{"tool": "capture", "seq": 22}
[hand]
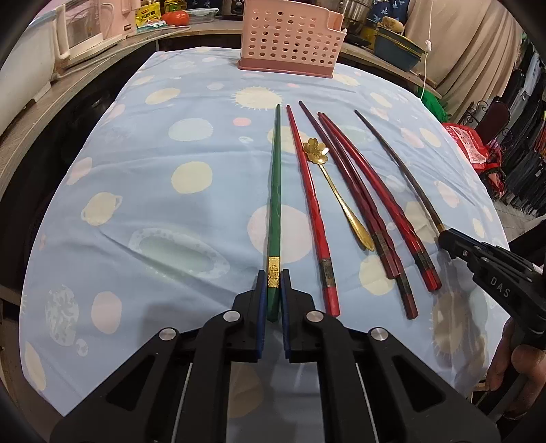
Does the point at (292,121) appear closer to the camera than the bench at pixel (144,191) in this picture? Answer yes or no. no
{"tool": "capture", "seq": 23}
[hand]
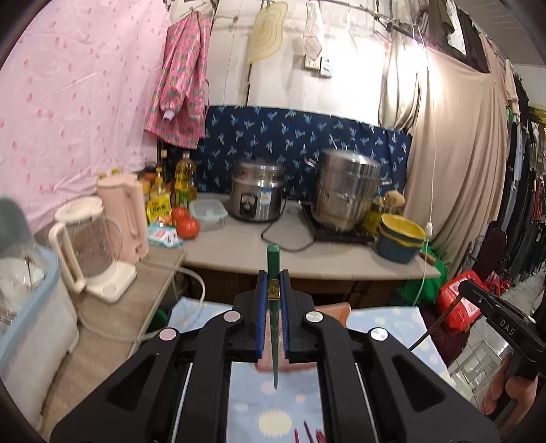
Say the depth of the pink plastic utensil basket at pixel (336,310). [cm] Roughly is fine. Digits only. 39
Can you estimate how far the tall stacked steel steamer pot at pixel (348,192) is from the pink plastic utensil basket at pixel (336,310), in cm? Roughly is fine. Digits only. 52
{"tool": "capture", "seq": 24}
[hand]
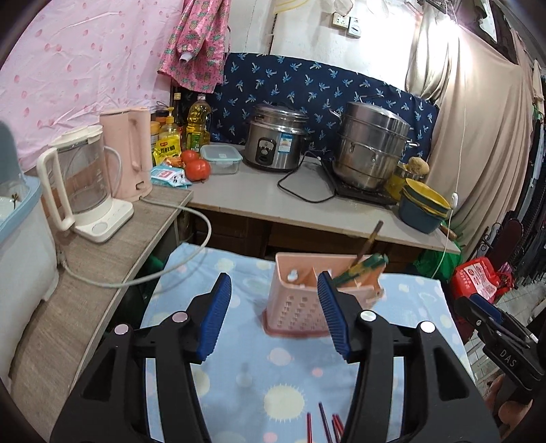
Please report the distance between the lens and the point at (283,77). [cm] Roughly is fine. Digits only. 85
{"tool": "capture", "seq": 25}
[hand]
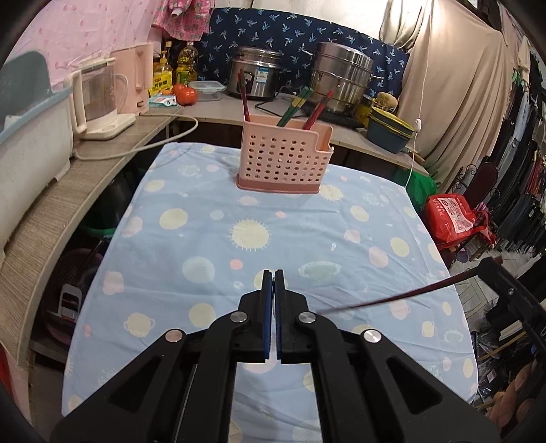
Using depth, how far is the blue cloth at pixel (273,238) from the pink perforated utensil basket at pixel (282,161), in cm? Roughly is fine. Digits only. 15
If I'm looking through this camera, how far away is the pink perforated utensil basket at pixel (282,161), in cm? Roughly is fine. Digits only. 40
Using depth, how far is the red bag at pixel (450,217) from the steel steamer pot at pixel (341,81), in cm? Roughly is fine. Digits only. 87
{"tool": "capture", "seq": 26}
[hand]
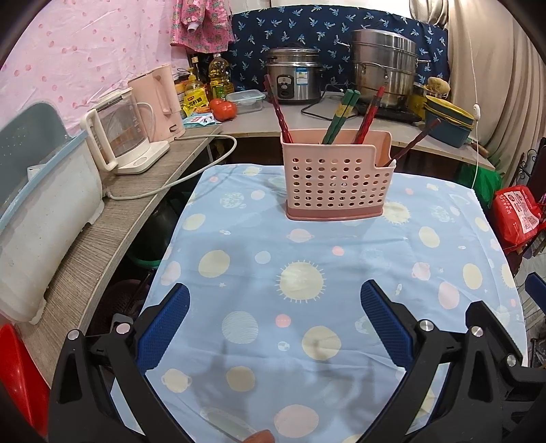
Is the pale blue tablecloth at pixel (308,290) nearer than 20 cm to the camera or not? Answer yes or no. no
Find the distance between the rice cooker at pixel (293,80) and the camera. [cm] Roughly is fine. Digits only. 71
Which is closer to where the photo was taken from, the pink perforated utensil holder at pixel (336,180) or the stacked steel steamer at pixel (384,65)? pink perforated utensil holder
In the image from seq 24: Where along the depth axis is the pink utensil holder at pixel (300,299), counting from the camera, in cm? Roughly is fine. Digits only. 27
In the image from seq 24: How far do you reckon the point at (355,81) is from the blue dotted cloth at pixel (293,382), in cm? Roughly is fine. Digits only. 117
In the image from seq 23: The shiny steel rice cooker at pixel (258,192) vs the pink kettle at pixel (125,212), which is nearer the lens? pink kettle
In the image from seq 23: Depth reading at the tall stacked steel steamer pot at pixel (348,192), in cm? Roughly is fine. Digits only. 78
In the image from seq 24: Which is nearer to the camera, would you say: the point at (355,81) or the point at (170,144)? point at (170,144)
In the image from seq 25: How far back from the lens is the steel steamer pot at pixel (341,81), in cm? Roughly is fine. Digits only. 70
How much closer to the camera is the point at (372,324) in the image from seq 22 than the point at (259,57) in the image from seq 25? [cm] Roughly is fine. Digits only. 59
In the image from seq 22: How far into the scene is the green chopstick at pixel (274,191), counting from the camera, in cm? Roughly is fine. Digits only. 16
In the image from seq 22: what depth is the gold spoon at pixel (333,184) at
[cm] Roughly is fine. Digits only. 18
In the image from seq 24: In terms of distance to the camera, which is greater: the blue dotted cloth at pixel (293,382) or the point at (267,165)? point at (267,165)
